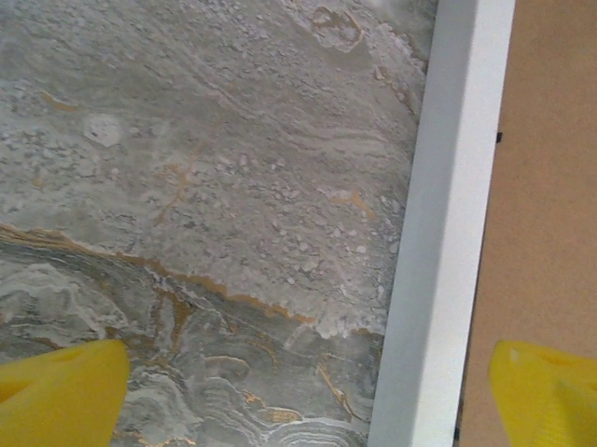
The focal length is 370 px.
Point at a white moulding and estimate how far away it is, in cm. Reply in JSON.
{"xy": [417, 395], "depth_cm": 13.2}
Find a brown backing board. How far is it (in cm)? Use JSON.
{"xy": [537, 277], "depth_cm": 18.4}
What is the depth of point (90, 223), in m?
0.111
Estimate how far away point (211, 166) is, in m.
0.125
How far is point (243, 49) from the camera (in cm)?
13.0
